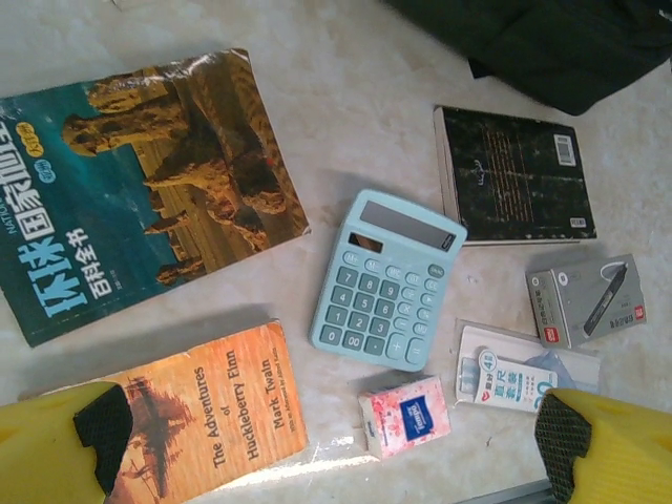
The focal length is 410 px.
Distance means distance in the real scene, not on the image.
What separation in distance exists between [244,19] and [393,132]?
0.573ft

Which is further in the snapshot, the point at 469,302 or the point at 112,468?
the point at 469,302

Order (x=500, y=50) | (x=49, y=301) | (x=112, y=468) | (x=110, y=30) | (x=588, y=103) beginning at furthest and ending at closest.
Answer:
(x=588, y=103)
(x=500, y=50)
(x=110, y=30)
(x=49, y=301)
(x=112, y=468)

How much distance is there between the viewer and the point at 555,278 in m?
0.44

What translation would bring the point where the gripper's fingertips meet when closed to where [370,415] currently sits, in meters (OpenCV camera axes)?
(0.034, 0.101, 0.256)

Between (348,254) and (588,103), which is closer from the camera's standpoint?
(348,254)

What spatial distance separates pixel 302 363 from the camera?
35.1cm

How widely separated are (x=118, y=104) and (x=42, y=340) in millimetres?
174

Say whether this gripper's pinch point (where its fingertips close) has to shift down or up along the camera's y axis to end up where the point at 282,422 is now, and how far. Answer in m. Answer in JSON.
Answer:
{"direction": "down", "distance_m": 0.095}

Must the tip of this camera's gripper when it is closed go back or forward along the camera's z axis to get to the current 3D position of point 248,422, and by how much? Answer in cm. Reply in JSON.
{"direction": "forward", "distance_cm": 21.3}

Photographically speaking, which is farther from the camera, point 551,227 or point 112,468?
point 551,227

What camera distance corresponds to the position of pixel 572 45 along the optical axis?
40.0 cm

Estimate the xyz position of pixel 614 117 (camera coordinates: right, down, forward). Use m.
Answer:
(0.403, -0.195, 0.576)

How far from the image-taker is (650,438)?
6.8 centimetres

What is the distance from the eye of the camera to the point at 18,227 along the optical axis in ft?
0.90

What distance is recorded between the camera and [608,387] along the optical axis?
1.638 ft

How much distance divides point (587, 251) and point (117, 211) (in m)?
0.53

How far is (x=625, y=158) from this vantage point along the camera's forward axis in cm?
57.4

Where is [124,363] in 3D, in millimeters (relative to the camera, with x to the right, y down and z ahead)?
(-149, 79, 299)

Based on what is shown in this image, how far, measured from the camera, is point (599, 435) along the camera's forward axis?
7.3cm

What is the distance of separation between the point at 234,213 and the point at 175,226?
1.84 inches

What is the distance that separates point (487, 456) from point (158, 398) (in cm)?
32.6

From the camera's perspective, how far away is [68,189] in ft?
0.95

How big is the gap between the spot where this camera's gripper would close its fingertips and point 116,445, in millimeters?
49

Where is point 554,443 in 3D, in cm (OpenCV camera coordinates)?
(4.8, 4.0, 8.7)

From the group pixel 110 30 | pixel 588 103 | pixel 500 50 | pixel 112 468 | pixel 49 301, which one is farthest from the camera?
pixel 588 103

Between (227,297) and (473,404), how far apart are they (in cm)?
27.0
